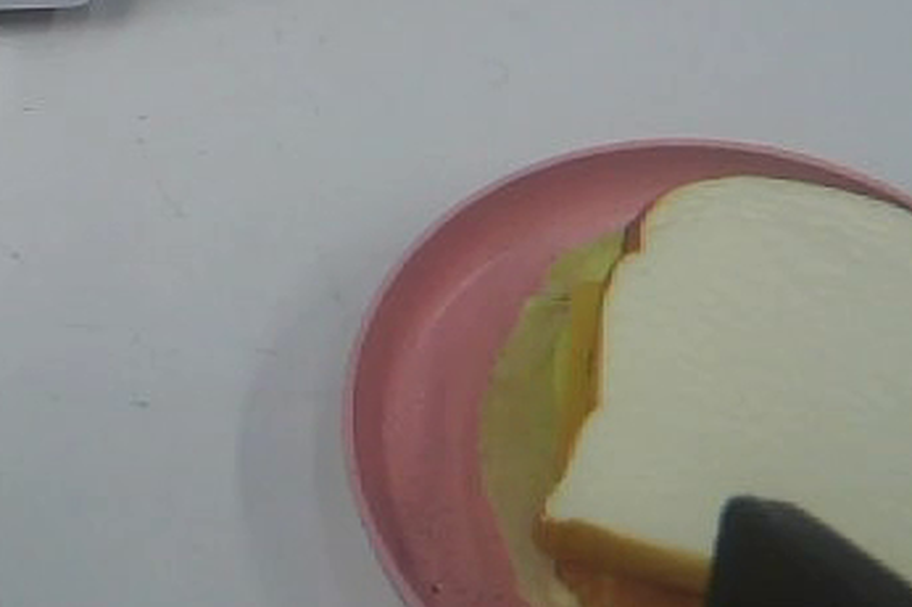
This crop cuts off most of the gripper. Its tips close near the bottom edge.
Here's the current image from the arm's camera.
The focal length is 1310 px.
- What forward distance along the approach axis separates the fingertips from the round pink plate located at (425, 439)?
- 25.2 cm
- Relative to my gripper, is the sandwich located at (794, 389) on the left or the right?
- right
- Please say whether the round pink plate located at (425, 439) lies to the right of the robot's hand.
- yes
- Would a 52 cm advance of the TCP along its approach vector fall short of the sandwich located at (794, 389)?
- no
